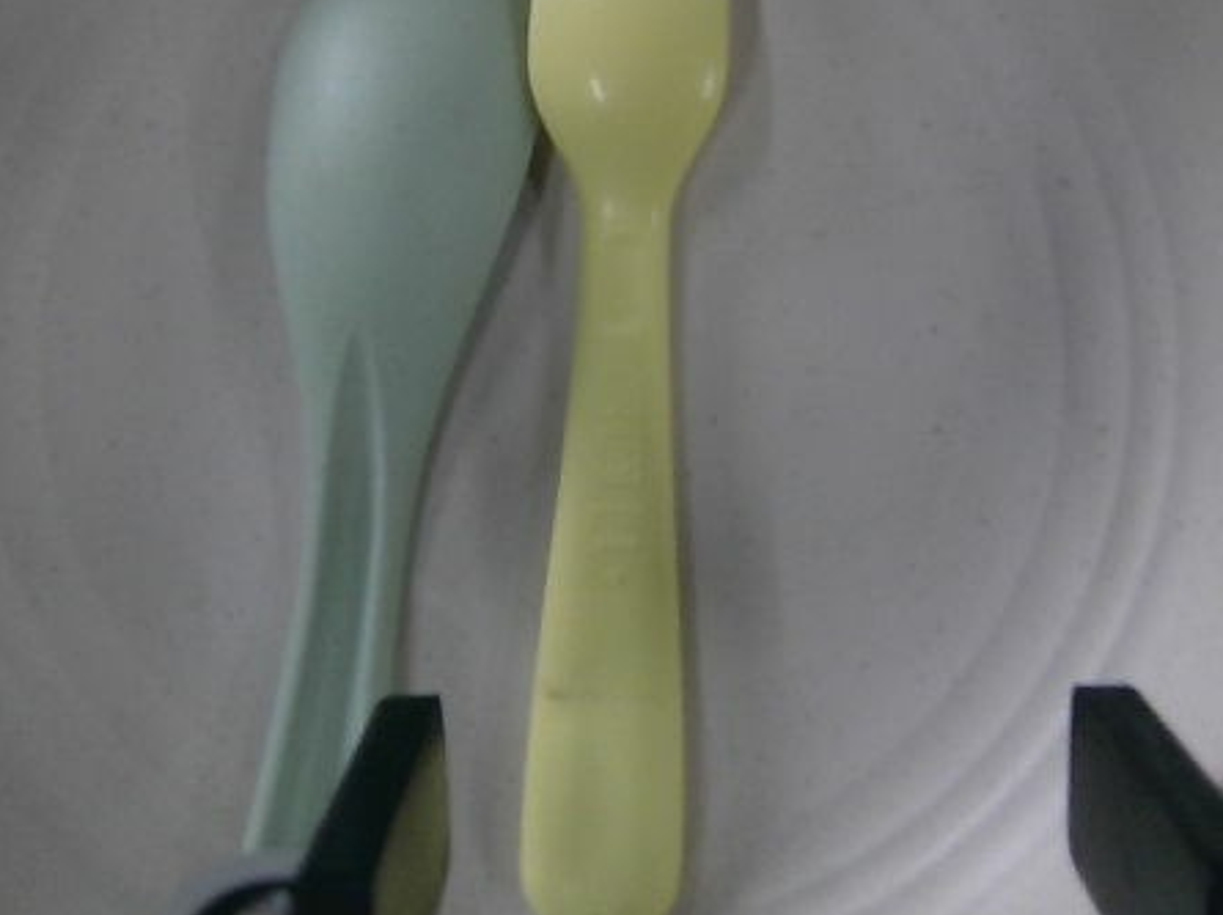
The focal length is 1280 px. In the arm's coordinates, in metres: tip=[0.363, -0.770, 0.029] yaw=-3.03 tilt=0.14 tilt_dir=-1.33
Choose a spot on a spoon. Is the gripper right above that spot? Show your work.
Spoon: at (405, 125)
Going straight down, the gripper lands at: (745, 691)
Error right in the picture ~ -0.042 m
Error up in the picture ~ 0.079 m
Picture right, in the arm's axes = (cos(yaw), sin(yaw)) = (cos(-3.03), sin(-3.03)) = (-0.994, -0.111)
Picture up, in the arm's axes = (-sin(yaw), cos(yaw)) = (0.111, -0.994)
Move = error right * picture right + error up * picture up = -0.042 * (-0.994, -0.111) + 0.079 * (0.111, -0.994) = (0.051, -0.074) m
New position = tip + move = (0.363, -0.770) + (0.051, -0.074) = (0.414, -0.844) m
Length of the move = sqrt(0.051**2 + (-0.074)**2) = 0.090 m
Lined up (within 0.02 m)? 0.090 >= 0.02, so no
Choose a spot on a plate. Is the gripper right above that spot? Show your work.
Plate: at (1010, 353)
Going straight down, the gripper lands at: (745, 691)
Error right in the picture ~ 0.038 m
Error up in the picture ~ 0.048 m
Picture right, in the arm's axes = (cos(yaw), sin(yaw)) = (cos(-3.03), sin(-3.03)) = (-0.994, -0.111)
Picture up, in the arm's axes = (-sin(yaw), cos(yaw)) = (0.111, -0.994)
Move = error right * picture right + error up * picture up = 0.038 * (-0.994, -0.111) + 0.048 * (0.111, -0.994) = (-0.032, -0.052) m
New position = tip + move = (0.363, -0.770) + (-0.032, -0.052) = (0.331, -0.822) m
Length of the move = sqrt((-0.032)**2 + (-0.052)**2) = 0.061 m
Lined up (within 0.02 m)? 0.061 >= 0.02, so no
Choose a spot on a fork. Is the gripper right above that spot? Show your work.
Fork: at (630, 4)
Going straight down, the gripper lands at: (745, 691)
Error right in the picture ~ -0.014 m
Error up in the picture ~ 0.094 m
Picture right, in the arm's axes = (cos(yaw), sin(yaw)) = (cos(-3.03), sin(-3.03)) = (-0.994, -0.111)
Picture up, in the arm's axes = (-sin(yaw), cos(yaw)) = (0.111, -0.994)
Move = error right * picture right + error up * picture up = -0.014 * (-0.994, -0.111) + 0.094 * (0.111, -0.994) = (0.024, -0.092) m
New position = tip + move = (0.363, -0.770) + (0.024, -0.092) = (0.387, -0.862) m
Length of the move = sqrt(0.024**2 + (-0.092)**2) = 0.095 m
Lined up (within 0.02 m)? 0.095 >= 0.02, so no
